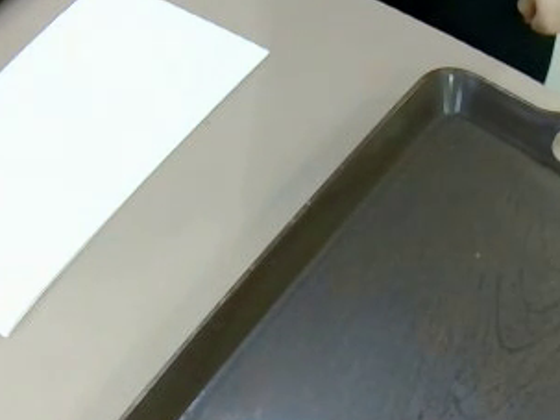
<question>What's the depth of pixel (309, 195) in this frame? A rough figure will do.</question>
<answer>449mm.</answer>
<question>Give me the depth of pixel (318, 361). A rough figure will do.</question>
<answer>392mm.</answer>
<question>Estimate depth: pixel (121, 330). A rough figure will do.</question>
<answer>423mm.</answer>
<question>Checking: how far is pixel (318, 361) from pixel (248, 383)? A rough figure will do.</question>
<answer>44mm.</answer>
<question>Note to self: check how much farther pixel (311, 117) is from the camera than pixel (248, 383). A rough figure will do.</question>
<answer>93mm.</answer>
